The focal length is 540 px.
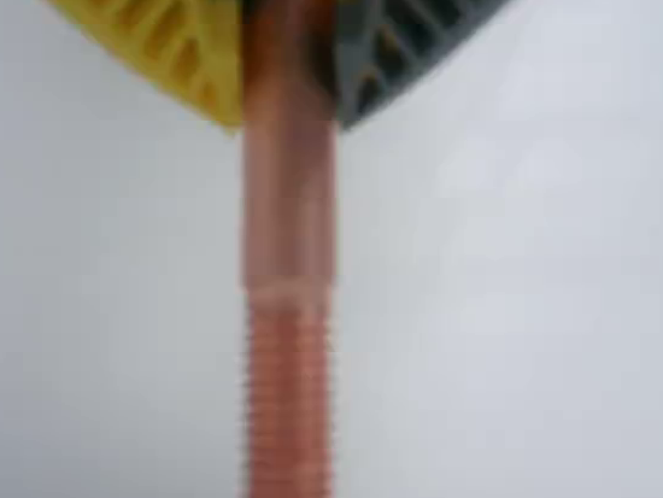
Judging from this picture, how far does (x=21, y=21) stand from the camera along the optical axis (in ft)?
0.576

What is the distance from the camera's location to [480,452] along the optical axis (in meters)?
0.216

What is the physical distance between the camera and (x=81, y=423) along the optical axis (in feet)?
0.724

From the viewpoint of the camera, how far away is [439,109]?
0.596 ft

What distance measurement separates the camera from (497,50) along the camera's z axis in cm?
17.6

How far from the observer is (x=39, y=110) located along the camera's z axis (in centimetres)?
18.5

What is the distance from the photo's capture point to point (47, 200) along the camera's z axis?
196 millimetres

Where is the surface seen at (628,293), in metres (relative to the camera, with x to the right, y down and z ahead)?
(0.105, 0.016, 0.197)

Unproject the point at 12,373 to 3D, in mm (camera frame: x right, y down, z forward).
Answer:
(-128, 50, 216)

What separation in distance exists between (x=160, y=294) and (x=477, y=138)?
12.8 cm

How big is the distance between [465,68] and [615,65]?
4.7 cm

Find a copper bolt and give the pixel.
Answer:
(289, 309)

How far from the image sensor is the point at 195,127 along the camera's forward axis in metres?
0.186

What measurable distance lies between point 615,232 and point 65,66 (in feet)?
0.641

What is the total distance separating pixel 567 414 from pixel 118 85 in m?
0.201
